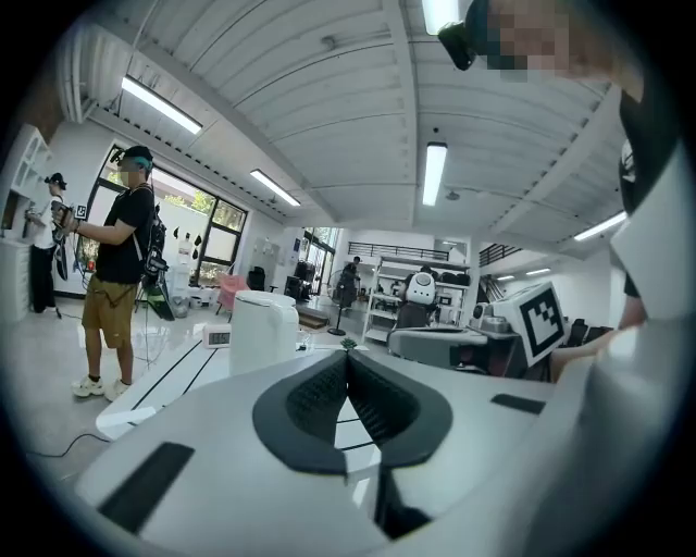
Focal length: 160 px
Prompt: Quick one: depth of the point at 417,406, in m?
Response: 0.06 m

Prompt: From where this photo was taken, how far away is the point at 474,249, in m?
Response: 3.02 m

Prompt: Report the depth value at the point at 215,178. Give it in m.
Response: 2.68 m

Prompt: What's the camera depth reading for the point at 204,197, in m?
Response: 2.83 m

